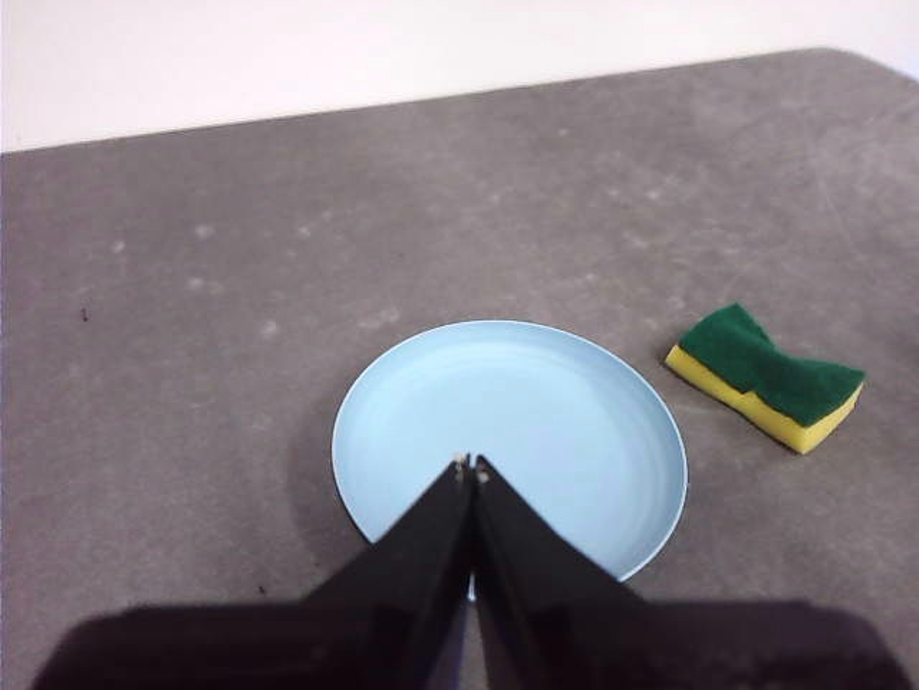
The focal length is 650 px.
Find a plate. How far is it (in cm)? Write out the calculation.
Position in the image: (576, 430)
Edges: (338, 414), (685, 468)
Apparent size = √((685 - 338)² + (468 - 414)²) = 351 px
Real size ≈ 20.4 cm
Depth = focal length × real size / apparent size = 650 × 20.4 / 351 = 37.8 cm
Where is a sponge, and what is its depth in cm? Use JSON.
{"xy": [796, 398], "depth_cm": 41.1}
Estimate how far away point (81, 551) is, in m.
0.337
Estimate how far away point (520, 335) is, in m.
0.451
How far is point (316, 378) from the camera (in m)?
0.438
